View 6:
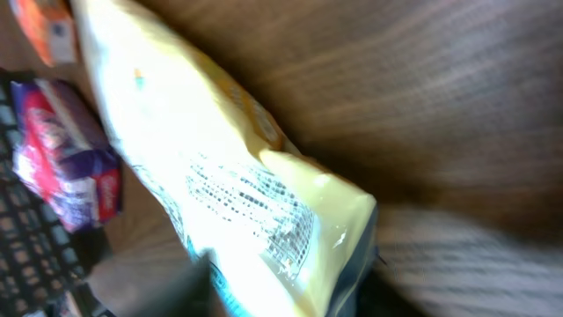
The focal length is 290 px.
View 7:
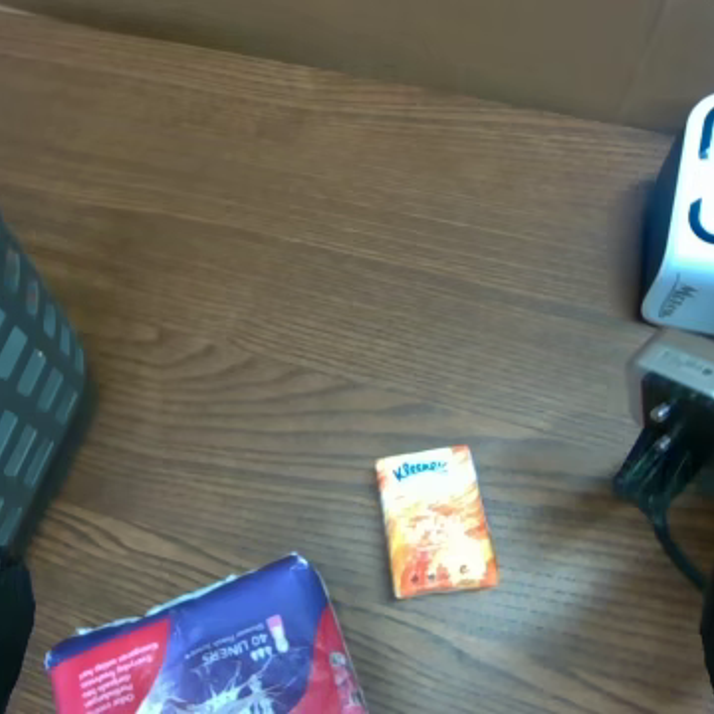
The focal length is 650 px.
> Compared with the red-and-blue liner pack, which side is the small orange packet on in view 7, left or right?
right
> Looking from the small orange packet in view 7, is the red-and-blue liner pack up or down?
down
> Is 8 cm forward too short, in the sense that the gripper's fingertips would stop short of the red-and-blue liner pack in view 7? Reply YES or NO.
YES
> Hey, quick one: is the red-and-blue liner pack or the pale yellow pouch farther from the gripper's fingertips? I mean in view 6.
the red-and-blue liner pack
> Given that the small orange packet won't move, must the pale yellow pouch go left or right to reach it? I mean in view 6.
left
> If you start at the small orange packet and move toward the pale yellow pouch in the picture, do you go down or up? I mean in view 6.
down
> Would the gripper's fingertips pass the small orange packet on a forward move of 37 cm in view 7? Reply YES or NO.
YES
